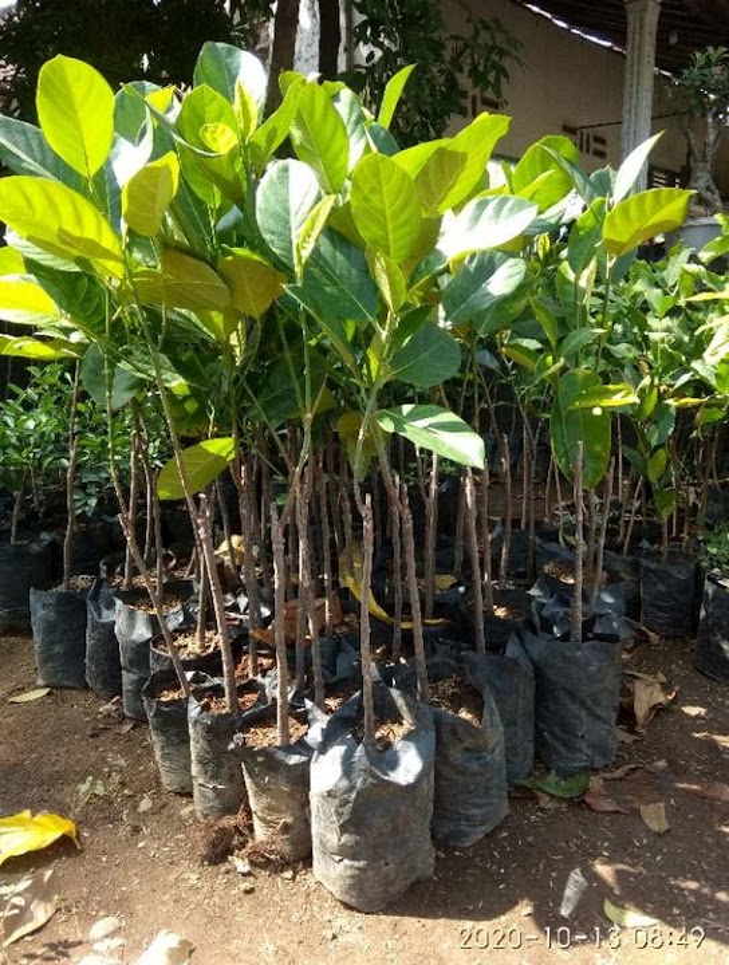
The longest side of the plant stem located at (279, 629) is approximately 9.5 inches.
The plant stem located at (279, 629) has a width of 0.4 inches.
In real life, the black polybag located at (373, 804) is about 8.5 inches long.
Edge to edge, the black polybag located at (373, 804) spans 4.6 inches.
The span of the green leaf located at (75, 113) from edge to edge is 2.4 inches.
Based on the photo, the length of the green leaf located at (75, 113) is estimated at 4.0 inches.
Of the green leaf located at (75, 113) and the black polybag located at (373, 804), the one nearer the lens is the green leaf.
